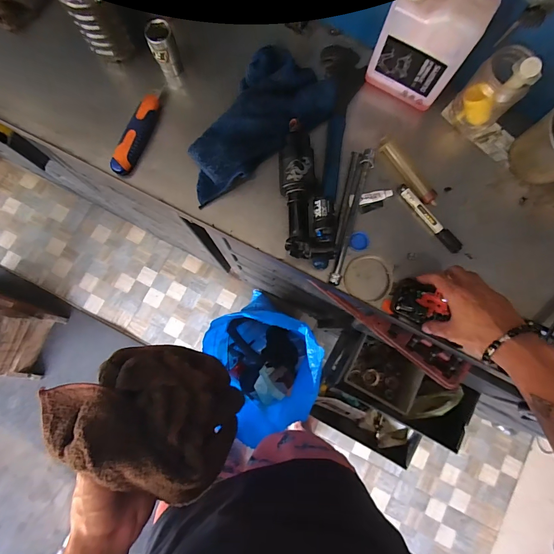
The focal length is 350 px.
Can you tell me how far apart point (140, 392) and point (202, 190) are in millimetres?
330

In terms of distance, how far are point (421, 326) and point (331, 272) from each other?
0.519ft

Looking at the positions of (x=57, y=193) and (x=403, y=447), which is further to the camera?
(x=57, y=193)

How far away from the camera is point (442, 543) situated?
1.317m

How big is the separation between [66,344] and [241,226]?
4.056ft

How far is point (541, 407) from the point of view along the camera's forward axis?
35.8 cm

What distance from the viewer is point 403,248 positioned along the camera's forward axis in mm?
574

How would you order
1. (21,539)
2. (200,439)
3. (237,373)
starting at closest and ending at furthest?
(200,439) → (237,373) → (21,539)

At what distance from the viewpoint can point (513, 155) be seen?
57.0 cm

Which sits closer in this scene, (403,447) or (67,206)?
(403,447)

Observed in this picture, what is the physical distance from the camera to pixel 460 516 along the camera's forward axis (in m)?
1.329

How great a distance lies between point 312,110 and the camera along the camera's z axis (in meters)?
0.568

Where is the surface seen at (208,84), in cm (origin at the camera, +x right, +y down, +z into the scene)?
(-12.9, -36.3, 65.5)

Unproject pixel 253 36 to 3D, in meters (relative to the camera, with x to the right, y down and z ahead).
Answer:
(-0.043, -0.434, 0.629)

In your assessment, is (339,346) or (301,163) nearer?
(301,163)

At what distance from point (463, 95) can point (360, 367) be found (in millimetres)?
647

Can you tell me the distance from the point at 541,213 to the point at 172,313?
4.140ft

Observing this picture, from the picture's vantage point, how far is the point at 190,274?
146.3 centimetres

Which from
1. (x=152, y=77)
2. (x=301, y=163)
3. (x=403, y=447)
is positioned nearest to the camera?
(x=301, y=163)

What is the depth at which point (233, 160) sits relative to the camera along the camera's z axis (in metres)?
0.544

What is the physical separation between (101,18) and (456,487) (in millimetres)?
1747

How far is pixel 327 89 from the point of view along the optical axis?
1.898 ft

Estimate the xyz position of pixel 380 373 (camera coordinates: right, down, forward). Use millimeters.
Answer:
(274, 255, 923)
